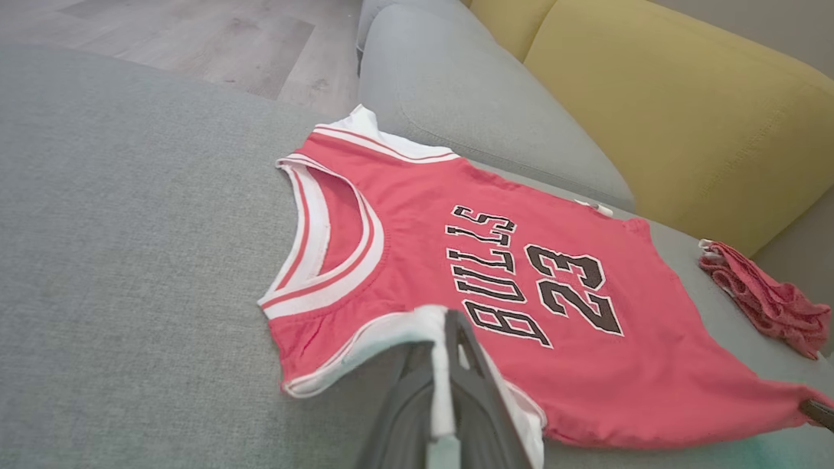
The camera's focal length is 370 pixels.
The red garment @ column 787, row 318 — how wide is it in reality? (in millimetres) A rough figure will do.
about 54 mm
